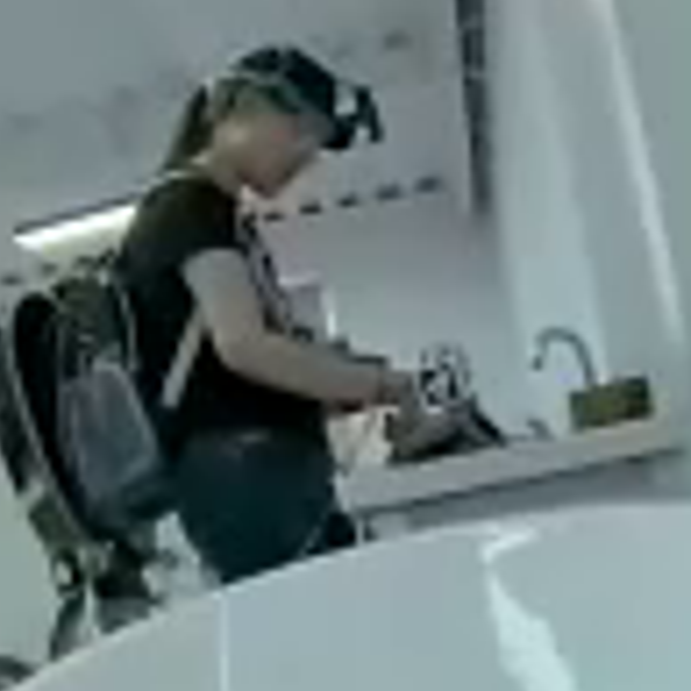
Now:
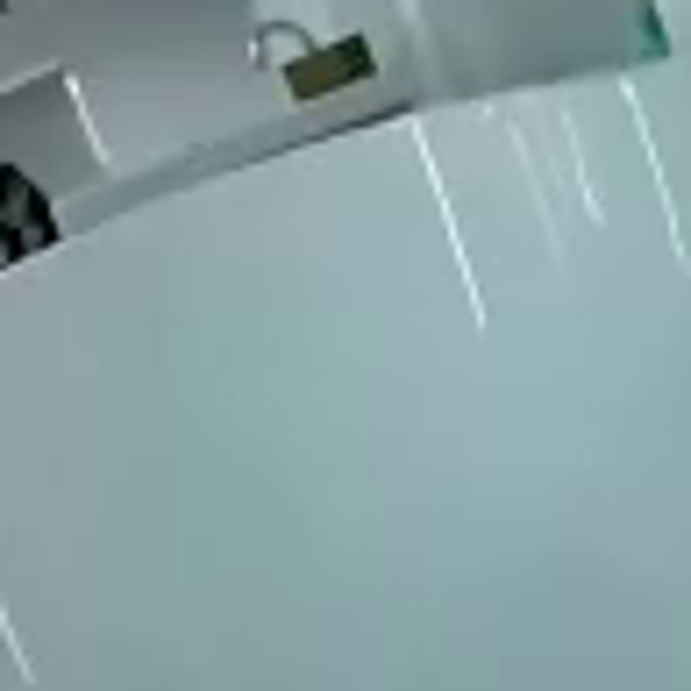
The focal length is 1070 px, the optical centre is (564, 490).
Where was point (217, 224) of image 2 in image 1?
[517, 560]
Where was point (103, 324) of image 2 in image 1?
[402, 626]
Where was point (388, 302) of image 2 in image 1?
[667, 682]
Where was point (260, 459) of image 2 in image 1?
out of view
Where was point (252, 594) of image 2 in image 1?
out of view
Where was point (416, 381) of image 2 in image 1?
out of view
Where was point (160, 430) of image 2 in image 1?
out of view
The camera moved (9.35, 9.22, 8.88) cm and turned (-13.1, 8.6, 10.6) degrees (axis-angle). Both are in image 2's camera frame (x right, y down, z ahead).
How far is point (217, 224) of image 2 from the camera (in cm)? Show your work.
In image 1: (517, 560)
Lens distortion: too large to triangulate
Depth by eye ≈ 84.6 cm
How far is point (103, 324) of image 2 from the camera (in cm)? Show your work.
In image 1: (402, 626)
Lens distortion: too large to triangulate
Depth by eye ≈ 80.6 cm
